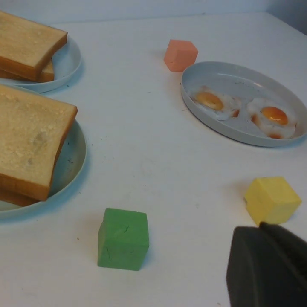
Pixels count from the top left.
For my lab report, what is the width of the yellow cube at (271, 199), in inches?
1.9
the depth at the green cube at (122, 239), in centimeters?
28.4
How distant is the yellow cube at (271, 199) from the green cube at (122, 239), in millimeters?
161
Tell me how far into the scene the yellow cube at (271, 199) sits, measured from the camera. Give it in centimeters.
35.9
